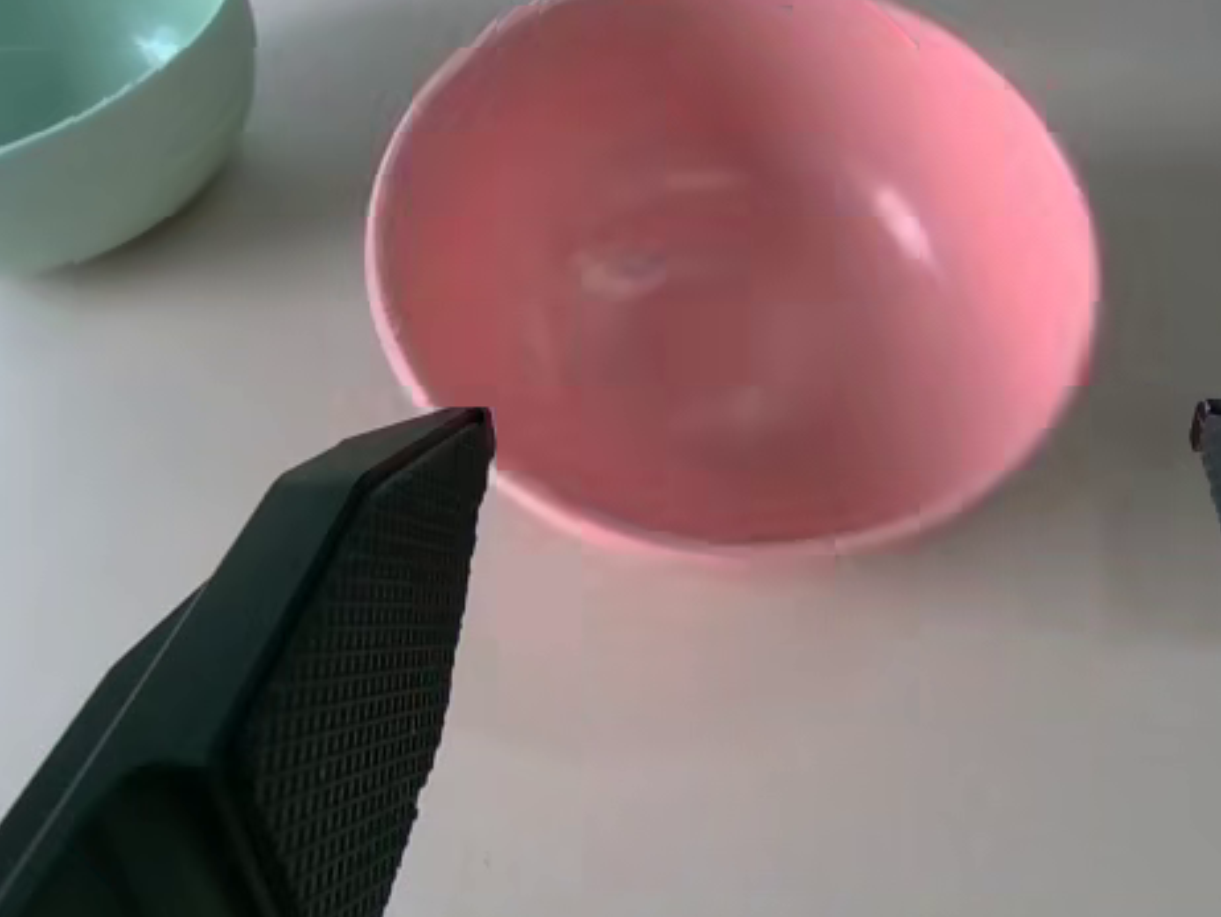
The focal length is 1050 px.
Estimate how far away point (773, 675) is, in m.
0.194
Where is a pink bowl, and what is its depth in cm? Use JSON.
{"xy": [728, 252], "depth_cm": 25.6}
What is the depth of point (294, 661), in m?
0.062
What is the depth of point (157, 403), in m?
0.248
